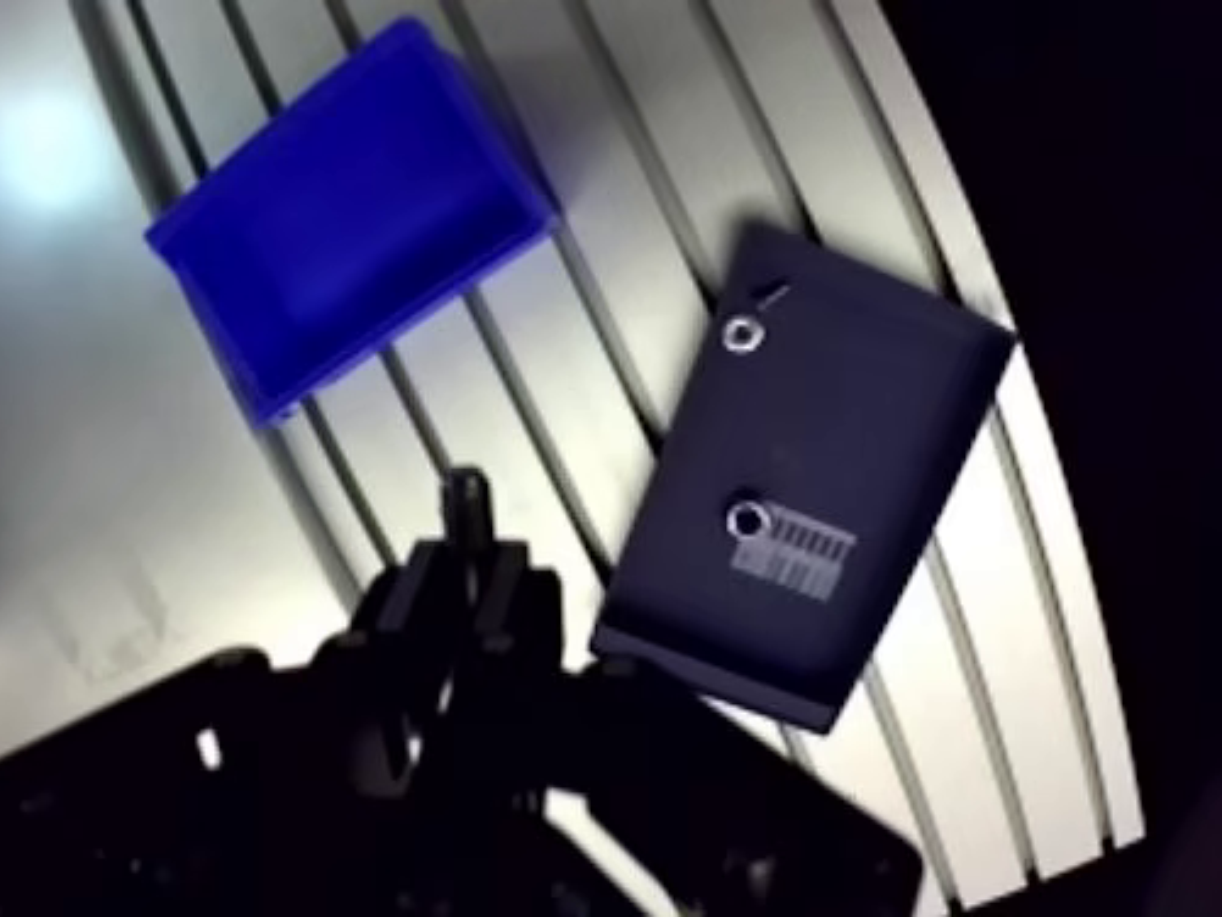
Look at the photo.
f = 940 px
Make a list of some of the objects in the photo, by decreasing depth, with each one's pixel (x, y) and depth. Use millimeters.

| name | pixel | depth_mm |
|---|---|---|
| metal nut | [745, 520] | 427 |
| black tray | [830, 408] | 414 |
| metal nut | [742, 335] | 408 |
| blue plastic bin | [384, 191] | 406 |

